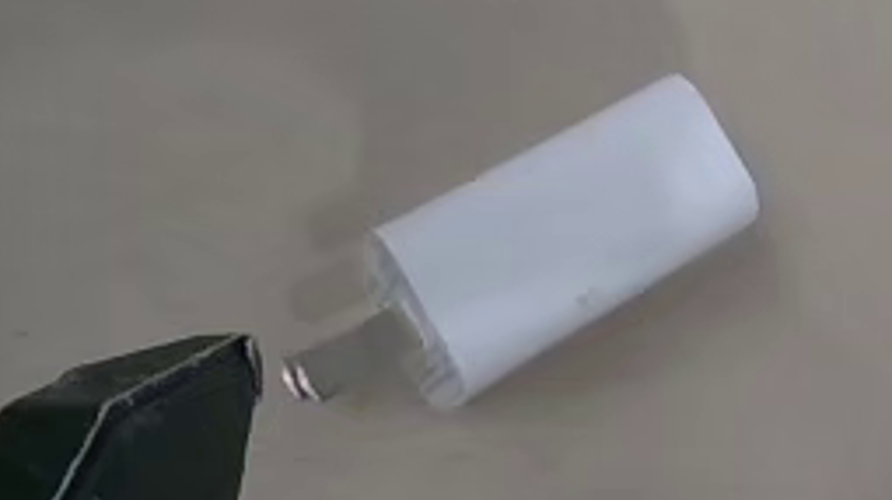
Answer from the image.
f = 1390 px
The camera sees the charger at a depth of 6.6 in.
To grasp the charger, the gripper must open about 0.9 in.
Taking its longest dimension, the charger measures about 2.6 in.
